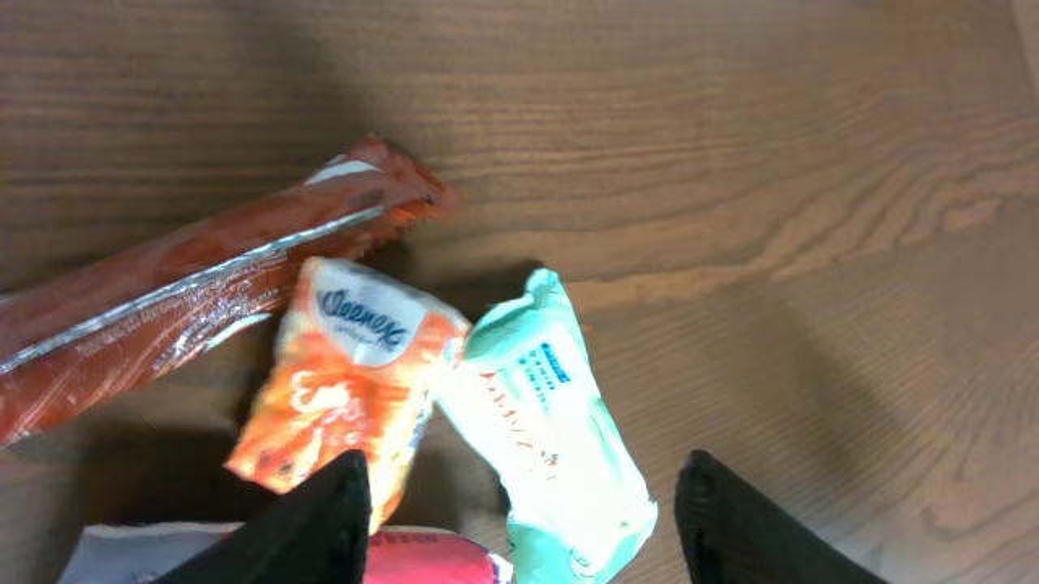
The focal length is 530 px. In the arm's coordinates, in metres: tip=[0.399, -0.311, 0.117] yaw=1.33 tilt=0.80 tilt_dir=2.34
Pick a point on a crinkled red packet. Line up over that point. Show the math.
Crinkled red packet: at (109, 325)
Going straight down, the gripper lands at: (399, 446)
Error right in the picture: about -0.078 m
Error up in the picture: about 0.032 m
Picture right, in the arm's axes = (cos(yaw), sin(yaw)) = (cos(1.33), sin(1.33)) = (0.238, 0.971)
Picture up, in the arm's axes = (-sin(yaw), cos(yaw)) = (-0.971, 0.238)
Move = error right * picture right + error up * picture up = -0.078 * (0.238, 0.971) + 0.032 * (-0.971, 0.238) = (-0.050, -0.068) m
New position = tip + move = (0.399, -0.311) + (-0.050, -0.068) = (0.349, -0.379) m
Distance to move = sqrt((-0.050)^2 + (-0.068)^2) = 0.084 m
Lined up before the move (within 0.02 m)? 0.084 >= 0.02, so no
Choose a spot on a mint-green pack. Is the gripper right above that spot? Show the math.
Mint-green pack: at (525, 407)
Going straight down, the gripper lands at: (399, 446)
Error right in the picture: about 0.046 m
Error up in the picture: about 0.011 m
Picture right, in the arm's axes = (cos(yaw), sin(yaw)) = (cos(1.33), sin(1.33)) = (0.238, 0.971)
Picture up, in the arm's axes = (-sin(yaw), cos(yaw)) = (-0.971, 0.238)
Move = error right * picture right + error up * picture up = 0.046 * (0.238, 0.971) + 0.011 * (-0.971, 0.238) = (0.000, 0.047) m
New position = tip + move = (0.399, -0.311) + (0.000, 0.047) = (0.399, -0.264) m
Distance to move = sqrt(0.000^2 + 0.047^2) = 0.047 m
Lined up (within 0.02 m)? 0.047 >= 0.02, so no
